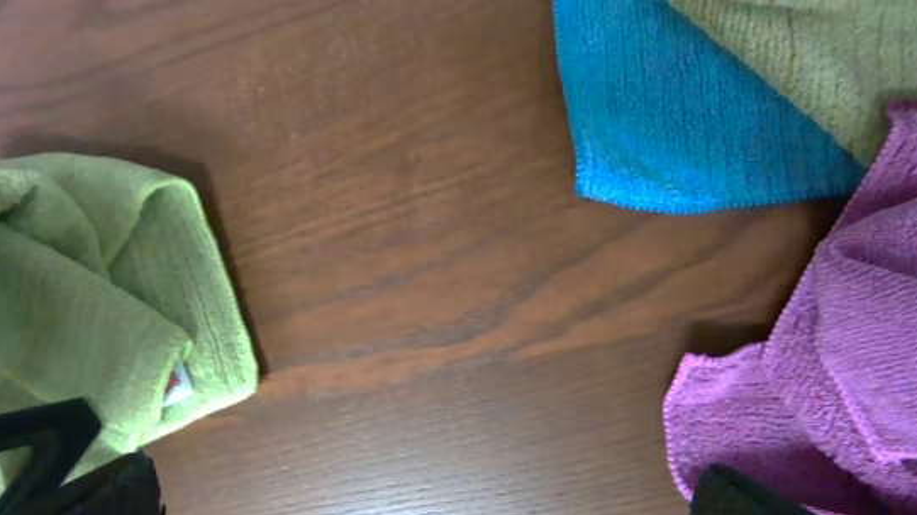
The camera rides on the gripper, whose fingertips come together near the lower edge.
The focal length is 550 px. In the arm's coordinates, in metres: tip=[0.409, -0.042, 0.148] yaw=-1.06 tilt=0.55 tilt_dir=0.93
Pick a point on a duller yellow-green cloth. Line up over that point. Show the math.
Duller yellow-green cloth: pixel (834, 53)
Going straight down, the gripper lands at: (508, 403)
Gap right in the image ≈ 0.125 m
Gap up in the image ≈ 0.136 m
Image right, in the arm's axes = (cos(yaw), sin(yaw)) = (cos(-1.06), sin(-1.06)) = (0.489, -0.872)
Image up, in the arm's axes = (-sin(yaw), cos(yaw)) = (0.872, 0.489)
Move = gap right · image right + gap up · image up = 0.125 · (0.489, -0.872) + 0.136 · (0.872, 0.489) = (0.180, -0.042) m
Goal = tip + move = (0.409, -0.042) + (0.180, -0.042) = (0.589, -0.084) m
Distance to move = √(0.180² + (-0.042)²) = 0.185 m
Lined up to begin with (within 0.02 m)? 0.185 ≥ 0.02, so no
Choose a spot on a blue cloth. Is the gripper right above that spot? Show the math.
Blue cloth: pixel (682, 102)
Going straight down, the gripper lands at: (508, 403)
Gap right in the image ≈ 0.074 m
Gap up in the image ≈ 0.127 m
Image right, in the arm's axes = (cos(yaw), sin(yaw)) = (cos(-1.06), sin(-1.06)) = (0.489, -0.872)
Image up, in the arm's axes = (-sin(yaw), cos(yaw)) = (0.872, 0.489)
Move = gap right · image right + gap up · image up = 0.074 · (0.489, -0.872) + 0.127 · (0.872, 0.489) = (0.147, -0.002) m
Goal = tip + move = (0.409, -0.042) + (0.147, -0.002) = (0.556, -0.044) m
Distance to move = √(0.147² + (-0.002)²) = 0.147 m
Lined up (within 0.02 m)? 0.147 ≥ 0.02, so no
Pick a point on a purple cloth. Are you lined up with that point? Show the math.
Purple cloth: pixel (851, 341)
Going straight down, the gripper lands at: (508, 403)
Gap right in the image ≈ 0.120 m
Gap up in the image ≈ 0.029 m
Image right, in the arm's axes = (cos(yaw), sin(yaw)) = (cos(-1.06), sin(-1.06)) = (0.489, -0.872)
Image up, in the arm's axes = (-sin(yaw), cos(yaw)) = (0.872, 0.489)
Move = gap right · image right + gap up · image up = 0.120 · (0.489, -0.872) + 0.029 · (0.872, 0.489) = (0.084, -0.090) m
Goal = tip + move = (0.409, -0.042) + (0.084, -0.090) = (0.493, -0.132) m
Distance to move = √(0.084² + (-0.090)²) = 0.123 m
Lined up (within 0.02 m)? 0.123 ≥ 0.02, so no
